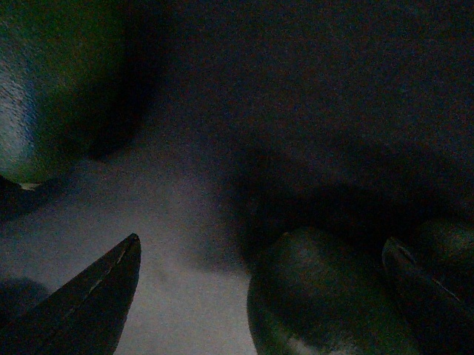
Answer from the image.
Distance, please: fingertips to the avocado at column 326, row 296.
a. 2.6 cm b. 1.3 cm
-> a
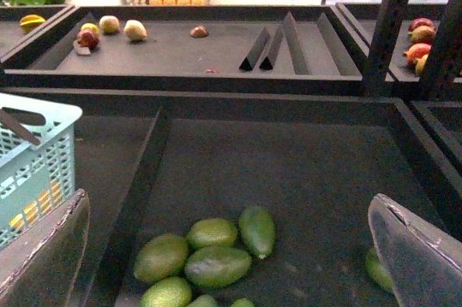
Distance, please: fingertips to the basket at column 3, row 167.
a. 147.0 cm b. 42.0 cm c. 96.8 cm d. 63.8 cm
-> b
